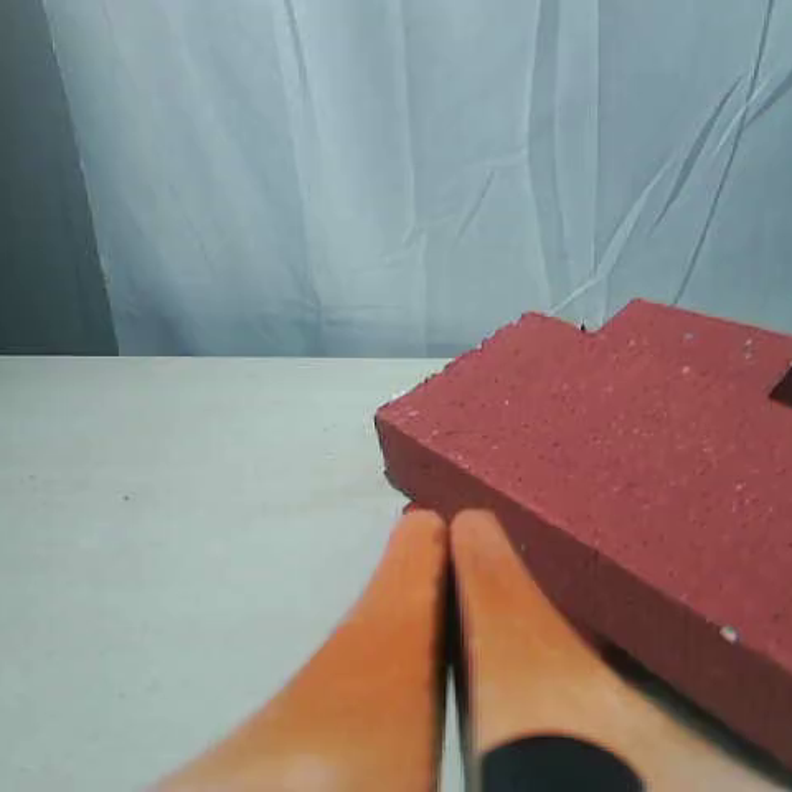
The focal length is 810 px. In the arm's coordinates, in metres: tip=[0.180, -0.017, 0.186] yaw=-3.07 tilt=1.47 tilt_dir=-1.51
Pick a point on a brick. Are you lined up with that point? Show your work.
Brick: at (763, 551)
Where the gripper would land if lowered straight down: below the picture
Gap right in the picture ≈ 0.124 m
Gap up in the picture ≈ 0.146 m
Picture right, in the arm's axes = (cos(yaw), sin(yaw)) = (cos(-3.07), sin(-3.07)) = (-0.997, -0.072)
Picture up, in the arm's axes = (-sin(yaw), cos(yaw)) = (0.072, -0.997)
Move = gap right * picture right + gap up * picture up = 0.124 * (-0.997, -0.072) + 0.146 * (0.072, -0.997) = (-0.113, -0.154) m
New position = tip + move = (0.180, -0.017) + (-0.113, -0.154) = (0.067, -0.171) m
Distance to move = sqrt((-0.113)^2 + (-0.154)^2) = 0.191 m
Lined up (within 0.02 m)? 0.191 >= 0.02, so no
